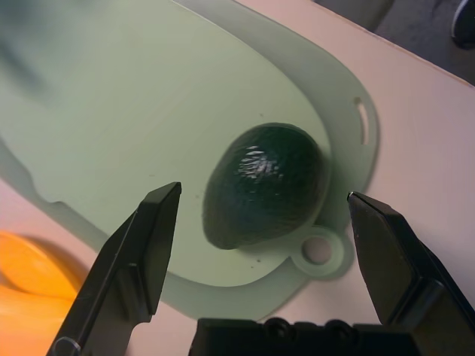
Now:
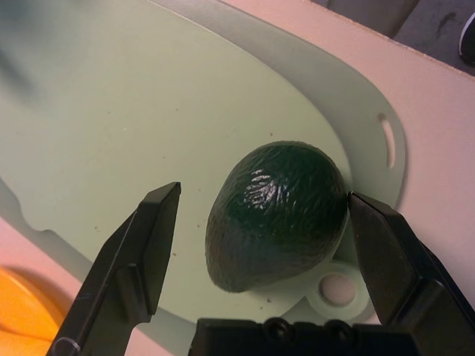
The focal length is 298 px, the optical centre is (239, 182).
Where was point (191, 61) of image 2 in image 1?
[190, 47]
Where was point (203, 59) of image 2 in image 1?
[201, 46]
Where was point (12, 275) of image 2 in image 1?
[28, 243]
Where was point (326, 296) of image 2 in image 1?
[308, 256]
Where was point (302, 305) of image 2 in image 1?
[287, 263]
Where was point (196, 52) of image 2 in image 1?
[194, 39]
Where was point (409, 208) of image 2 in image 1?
[381, 181]
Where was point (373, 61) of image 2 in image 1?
[352, 50]
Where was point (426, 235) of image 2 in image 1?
[393, 203]
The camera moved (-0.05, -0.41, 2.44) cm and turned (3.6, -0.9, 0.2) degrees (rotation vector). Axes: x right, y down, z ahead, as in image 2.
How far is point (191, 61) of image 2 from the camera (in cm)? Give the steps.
In image 1: (190, 47)
Lens distortion: small
Corrected for the turn = (190, 47) rotated by (-3.6, 0.9, -0.2) degrees = (196, 69)
Disparity in y = 69 - 61 = 8 px, too small to triangulate
Depth by eye: about 18.3 cm
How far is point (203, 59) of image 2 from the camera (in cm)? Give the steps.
In image 1: (201, 46)
Lens distortion: small
Corrected for the turn = (201, 46) rotated by (-3.6, 0.9, -0.2) degrees = (206, 68)
Disparity in y = 68 - 59 = 9 px, too small to triangulate
Depth by eye: about 18.0 cm
